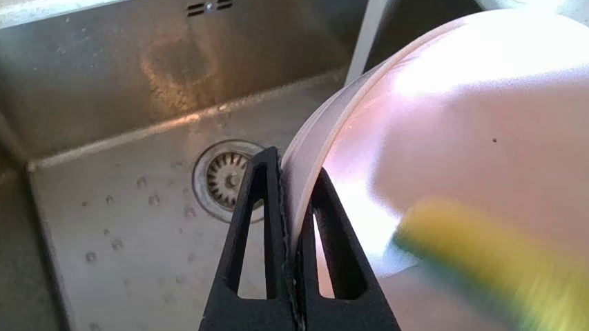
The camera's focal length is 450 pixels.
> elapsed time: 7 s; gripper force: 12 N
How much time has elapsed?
The elapsed time is 7 s.
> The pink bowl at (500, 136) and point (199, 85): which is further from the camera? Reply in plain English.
Point (199, 85) sits farther back.
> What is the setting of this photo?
It is set at a stainless steel sink, seen from above.
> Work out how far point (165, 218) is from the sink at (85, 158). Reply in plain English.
I get 12.8cm.
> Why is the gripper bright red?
It isn't red; the gripper is black.
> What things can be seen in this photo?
There is a metal sink with a drain, a pale pink dish, a blurry yellow and green sponge, a stream of water and a black gripper.
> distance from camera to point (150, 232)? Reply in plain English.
I'd say 50.6cm.
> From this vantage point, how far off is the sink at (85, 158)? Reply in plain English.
Its depth is about 52.8cm.
